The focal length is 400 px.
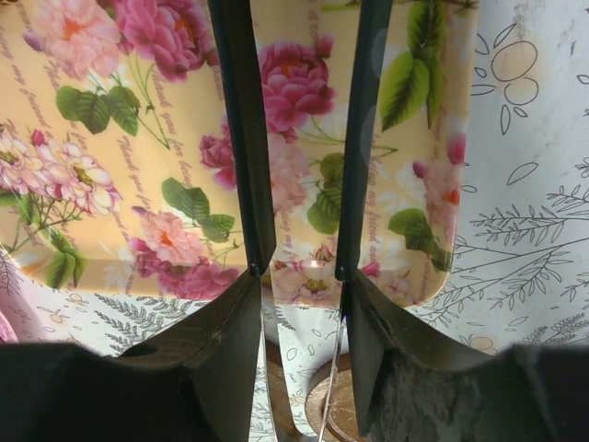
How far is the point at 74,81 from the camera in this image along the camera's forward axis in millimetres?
152

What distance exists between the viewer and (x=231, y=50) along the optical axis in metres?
0.100

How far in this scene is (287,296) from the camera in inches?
6.95

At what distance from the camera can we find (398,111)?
0.132 metres

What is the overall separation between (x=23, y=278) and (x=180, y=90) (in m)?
0.177

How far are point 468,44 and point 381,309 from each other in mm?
77

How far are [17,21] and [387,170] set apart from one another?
14.2 centimetres

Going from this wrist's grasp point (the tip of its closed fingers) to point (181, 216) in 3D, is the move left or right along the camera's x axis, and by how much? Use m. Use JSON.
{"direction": "left", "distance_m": 0.054}

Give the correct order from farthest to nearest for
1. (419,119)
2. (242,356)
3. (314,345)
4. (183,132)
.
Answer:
(314,345) → (183,132) → (419,119) → (242,356)

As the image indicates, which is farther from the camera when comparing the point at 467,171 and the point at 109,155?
the point at 109,155

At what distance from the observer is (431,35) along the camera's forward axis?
0.381 feet

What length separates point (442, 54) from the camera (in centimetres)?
11.4

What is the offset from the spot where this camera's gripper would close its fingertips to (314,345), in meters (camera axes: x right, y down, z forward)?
(0.007, 0.048, 0.068)

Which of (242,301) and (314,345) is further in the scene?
(314,345)

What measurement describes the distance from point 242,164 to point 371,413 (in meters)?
0.070

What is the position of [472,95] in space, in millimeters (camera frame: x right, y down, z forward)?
(57, -40, 126)

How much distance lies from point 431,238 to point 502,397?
0.121 metres

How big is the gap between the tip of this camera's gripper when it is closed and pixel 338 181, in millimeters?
37

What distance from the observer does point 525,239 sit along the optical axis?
0.151 metres

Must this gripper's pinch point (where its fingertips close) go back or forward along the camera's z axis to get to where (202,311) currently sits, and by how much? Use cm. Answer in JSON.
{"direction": "back", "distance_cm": 5.0}

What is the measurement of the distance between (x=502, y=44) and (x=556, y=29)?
14mm

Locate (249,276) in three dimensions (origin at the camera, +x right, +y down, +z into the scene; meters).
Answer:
(-0.014, 0.018, 0.128)

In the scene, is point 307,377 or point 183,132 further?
point 307,377

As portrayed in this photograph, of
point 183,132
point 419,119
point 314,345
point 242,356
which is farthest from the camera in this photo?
point 314,345

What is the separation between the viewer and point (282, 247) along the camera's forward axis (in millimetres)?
177

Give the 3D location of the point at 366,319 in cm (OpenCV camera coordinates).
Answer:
(1.7, 2.3, 9.1)

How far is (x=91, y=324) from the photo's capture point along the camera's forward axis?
25.5cm
